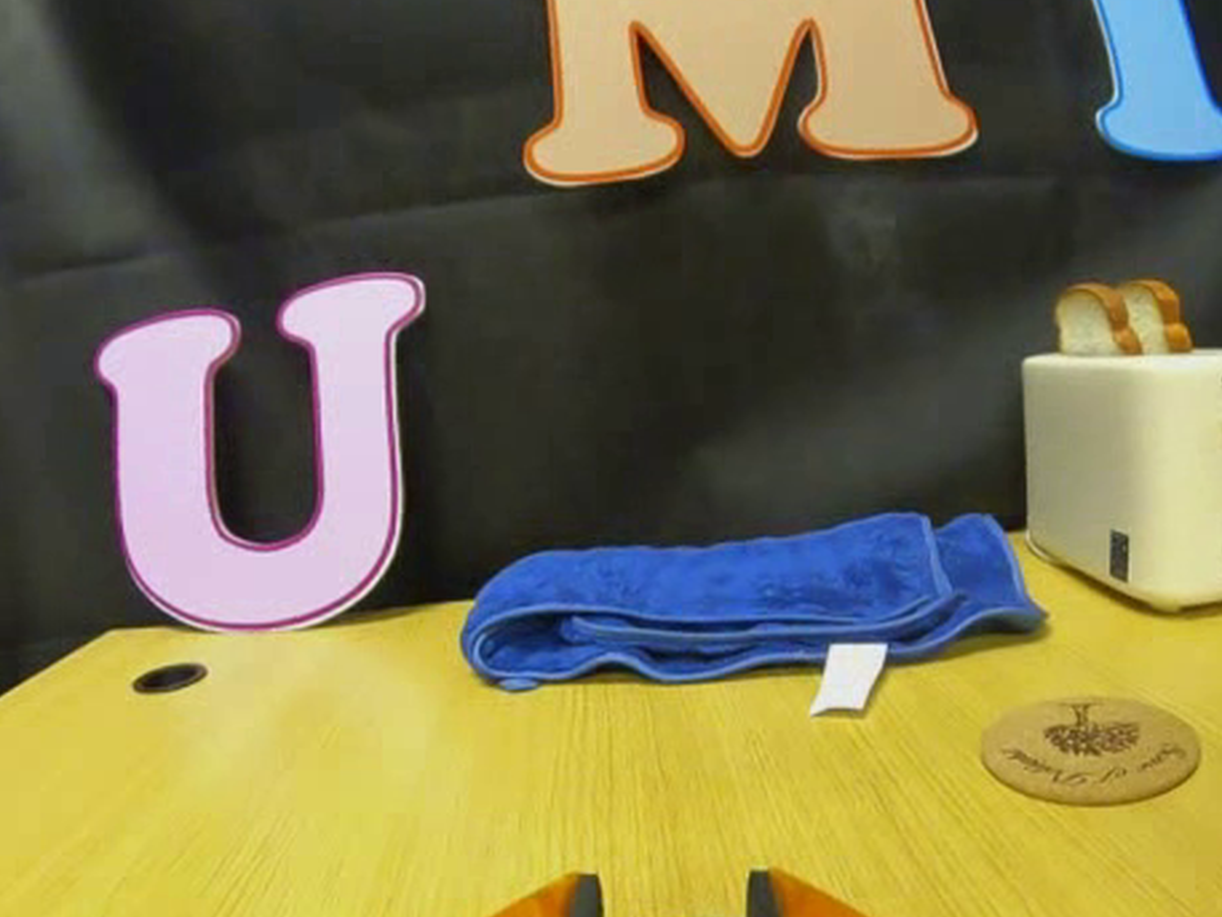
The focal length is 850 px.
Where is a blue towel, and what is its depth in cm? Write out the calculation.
Location: (742, 594)
Edges: (467, 656), (1028, 593)
Span in the image = √((1028 - 467)² + (656 - 593)²) = 565 px
Real span ≈ 32.1 cm
Distance from the camera = focal length × real span / span in the image = 850 × 32.1 / 565 = 48.3 cm
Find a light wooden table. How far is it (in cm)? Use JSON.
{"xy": [255, 840], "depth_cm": 29.4}
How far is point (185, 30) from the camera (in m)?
0.499
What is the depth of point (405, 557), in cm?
61.4
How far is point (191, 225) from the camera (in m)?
0.546
